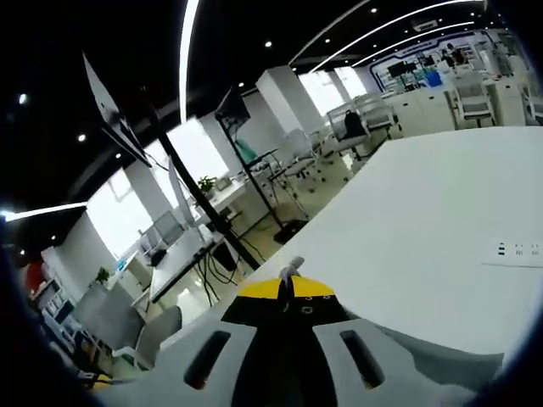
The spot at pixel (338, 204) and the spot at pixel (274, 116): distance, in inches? 187.5 in.
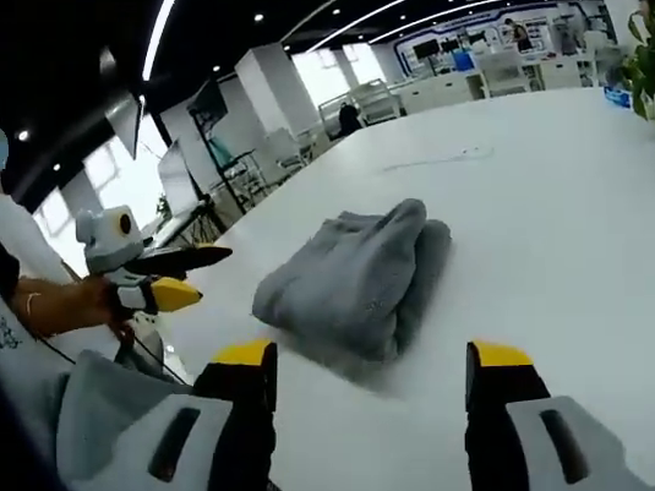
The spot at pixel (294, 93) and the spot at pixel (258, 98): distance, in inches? 26.4 in.
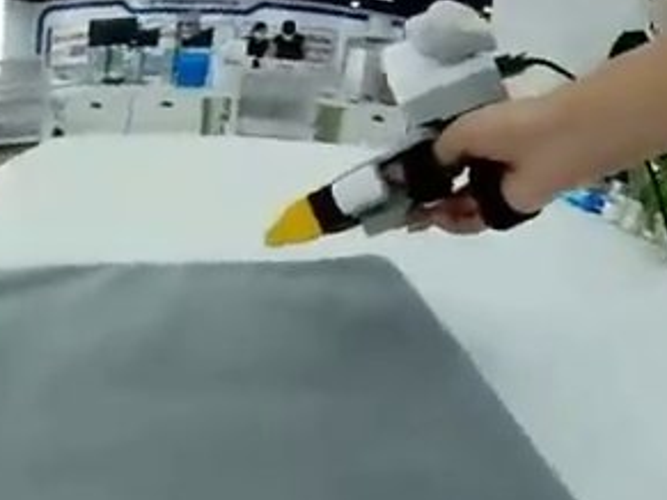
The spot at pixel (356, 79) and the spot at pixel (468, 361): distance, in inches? 145.0 in.
